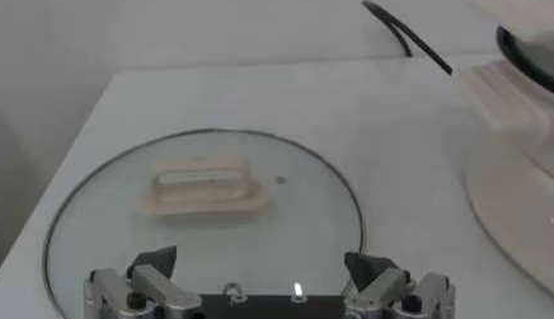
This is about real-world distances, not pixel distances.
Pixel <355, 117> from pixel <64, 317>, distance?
~375mm
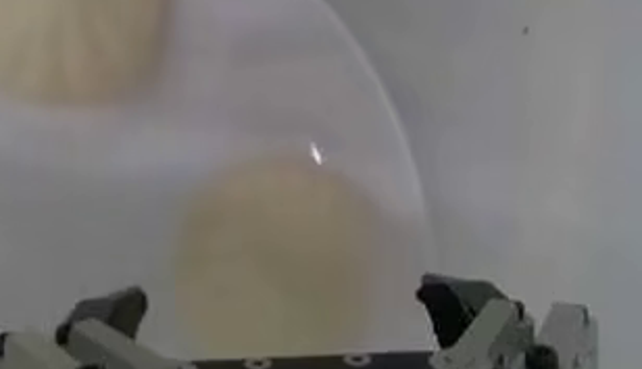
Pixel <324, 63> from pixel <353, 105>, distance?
~21mm
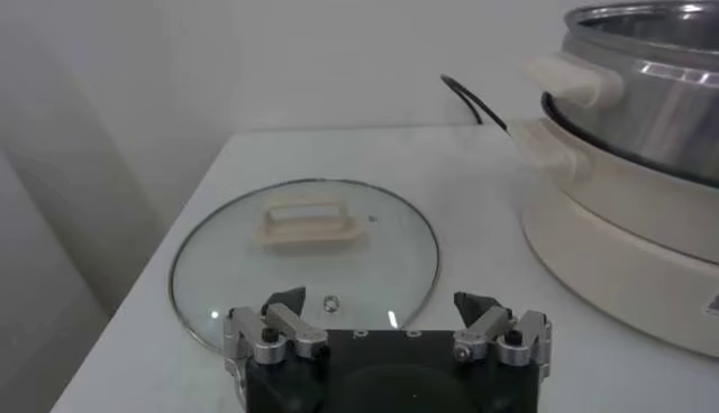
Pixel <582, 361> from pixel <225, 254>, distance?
~351mm
